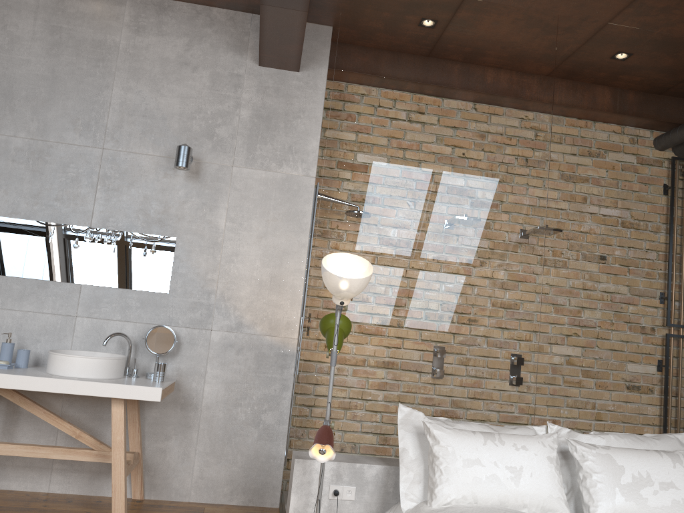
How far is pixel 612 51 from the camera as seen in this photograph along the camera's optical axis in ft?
12.7

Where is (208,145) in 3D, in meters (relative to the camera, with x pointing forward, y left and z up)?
(4.09, 0.92, 0.77)

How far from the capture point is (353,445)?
337 cm

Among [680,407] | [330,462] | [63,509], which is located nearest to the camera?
[330,462]

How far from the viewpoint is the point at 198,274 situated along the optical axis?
3977mm

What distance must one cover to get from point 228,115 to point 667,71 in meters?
2.96

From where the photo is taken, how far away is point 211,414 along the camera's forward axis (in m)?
3.89

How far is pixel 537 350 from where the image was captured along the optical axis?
3577mm

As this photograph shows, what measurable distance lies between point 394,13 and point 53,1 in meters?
2.34

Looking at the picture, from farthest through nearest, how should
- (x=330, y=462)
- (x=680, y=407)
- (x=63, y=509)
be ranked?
(x=680, y=407)
(x=63, y=509)
(x=330, y=462)

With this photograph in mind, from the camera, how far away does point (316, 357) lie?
3.39 m

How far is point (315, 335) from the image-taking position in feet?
11.2

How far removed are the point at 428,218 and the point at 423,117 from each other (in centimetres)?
63

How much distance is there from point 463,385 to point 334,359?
907 mm

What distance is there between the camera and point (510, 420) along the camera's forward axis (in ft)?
11.5

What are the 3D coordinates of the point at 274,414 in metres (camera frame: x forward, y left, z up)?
(3.94, 0.45, -1.05)

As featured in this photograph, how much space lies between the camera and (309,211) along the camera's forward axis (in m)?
4.13

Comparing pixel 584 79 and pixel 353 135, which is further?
pixel 584 79

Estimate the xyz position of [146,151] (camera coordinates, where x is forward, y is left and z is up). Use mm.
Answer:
(4025, 1327, 710)

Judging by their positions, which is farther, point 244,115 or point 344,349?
point 244,115

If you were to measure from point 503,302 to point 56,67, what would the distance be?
3.33 m

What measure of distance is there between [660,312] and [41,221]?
4.02 meters

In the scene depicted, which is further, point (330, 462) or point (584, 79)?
point (584, 79)
